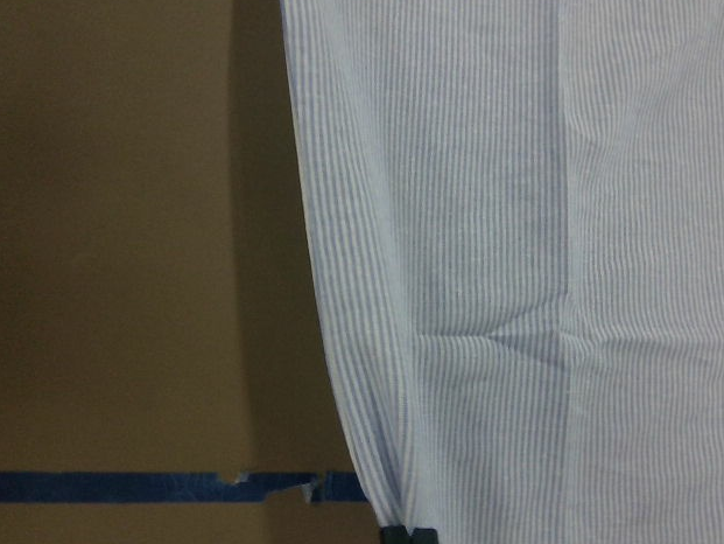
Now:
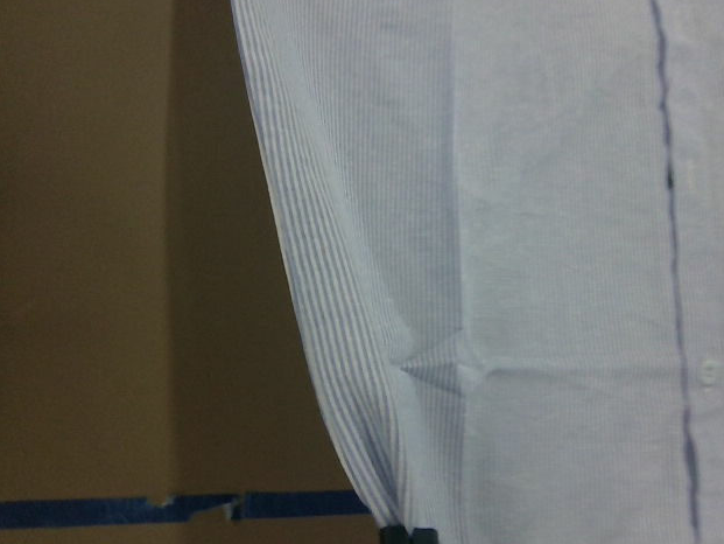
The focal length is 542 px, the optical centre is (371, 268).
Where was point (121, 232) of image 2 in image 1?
[184, 176]
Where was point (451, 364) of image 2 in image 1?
[553, 333]
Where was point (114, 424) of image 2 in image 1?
[180, 391]
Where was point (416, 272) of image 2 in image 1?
[515, 226]
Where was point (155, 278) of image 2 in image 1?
[222, 228]
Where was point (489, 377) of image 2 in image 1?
[600, 348]
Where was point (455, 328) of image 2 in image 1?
[560, 291]
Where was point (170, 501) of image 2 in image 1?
[243, 478]
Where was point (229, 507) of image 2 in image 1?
[307, 487]
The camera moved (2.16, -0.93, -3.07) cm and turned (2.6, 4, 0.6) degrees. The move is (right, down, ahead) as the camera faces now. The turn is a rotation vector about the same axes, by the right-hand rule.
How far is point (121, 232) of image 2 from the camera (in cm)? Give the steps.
In image 1: (184, 176)
Lens distortion: small
With the camera's turn undone = (184, 176) rotated by (-2.6, -4, -0.6) degrees = (141, 201)
Disparity in y = 201 − 232 = -31 px
Pixels from centre = 201 − 268 = -67 px
Depth = (focal length × move down − pixels from centre × move ahead) / disparity = (542 × (-0.93) − (-67) × (-3.07)) / (-31) = (-504.06 − 205.69) / (-31) = -709.75 / (-31) = 22.9 cm
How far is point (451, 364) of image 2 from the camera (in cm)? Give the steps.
In image 1: (553, 333)
Lens distortion: small
With the camera's turn undone = (553, 333) rotated by (-2.6, -4, -0.6) degrees = (514, 355)
Disparity in x = 514 − 451 = 63 px
Pixels from centre = 514 − 371 = 143 px
Depth = (focal length × move right − pixels from centre × move ahead) / disparity = (542 × 2.16 − 143 × (-3.07)) / 63 = (1170.72 − (-439.01)) / 63 = 1609.73 / 63 = 25.6 cm
